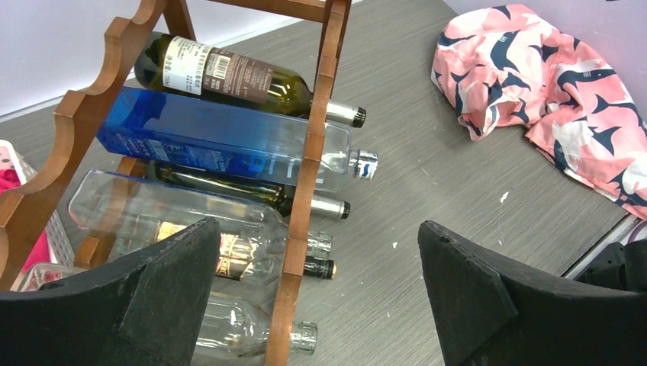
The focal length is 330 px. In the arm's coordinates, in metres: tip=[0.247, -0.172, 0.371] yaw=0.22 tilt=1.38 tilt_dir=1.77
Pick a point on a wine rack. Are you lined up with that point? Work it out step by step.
Wine rack: at (27, 202)
Going straight down, the gripper lands at: (303, 275)
Gap right in the picture ≈ -0.203 m
Gap up in the picture ≈ 0.047 m
Picture right, in the arm's axes = (cos(yaw), sin(yaw)) = (cos(0.22), sin(0.22)) = (0.976, 0.218)
Picture up, in the arm's axes = (-sin(yaw), cos(yaw)) = (-0.218, 0.976)
Move = gap right × picture right + gap up × picture up = -0.203 × (0.976, 0.218) + 0.047 × (-0.218, 0.976) = (-0.208, 0.002) m
Goal = tip + move = (0.247, -0.172) + (-0.208, 0.002) = (0.039, -0.170) m
Distance to move = √((-0.208)² + 0.002²) = 0.208 m
Lined up (within 0.02 m)? 0.208 ≥ 0.02, so no
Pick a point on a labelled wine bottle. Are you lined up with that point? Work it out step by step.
Labelled wine bottle: at (270, 194)
Going straight down, the gripper lands at: (303, 275)
Gap right in the picture ≈ -0.036 m
Gap up in the picture ≈ 0.139 m
Picture right, in the arm's axes = (cos(yaw), sin(yaw)) = (cos(0.22), sin(0.22)) = (0.976, 0.218)
Picture up, in the arm's axes = (-sin(yaw), cos(yaw)) = (-0.218, 0.976)
Move = gap right × picture right + gap up × picture up = -0.036 × (0.976, 0.218) + 0.139 × (-0.218, 0.976) = (-0.065, 0.128) m
Goal = tip + move = (0.247, -0.172) + (-0.065, 0.128) = (0.182, -0.044) m
Distance to move = √((-0.065)² + 0.128²) = 0.144 m
Lined up (within 0.02 m)? 0.144 ≥ 0.02, so no
